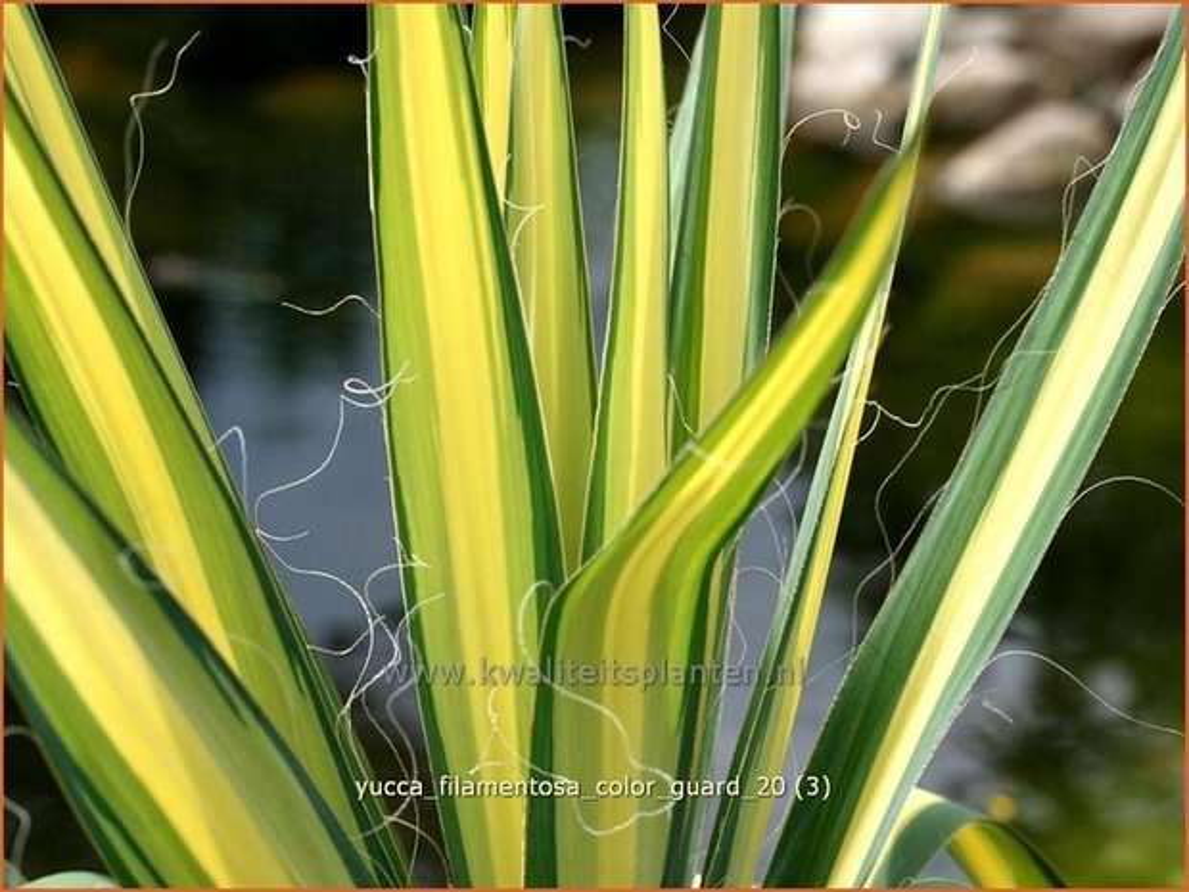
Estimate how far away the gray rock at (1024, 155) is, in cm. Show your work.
Opposite edges: (947, 161), (1102, 160)
Physical span ≈ 24.6 cm
Span in pixels = √((1102 - 947)² + (161 - 160)²) = 155 px
Focal length ≈ 1440 px
Distance = focal length × physical span / span in pixels = 1440 × 24.6 / 155 = 228.5 cm
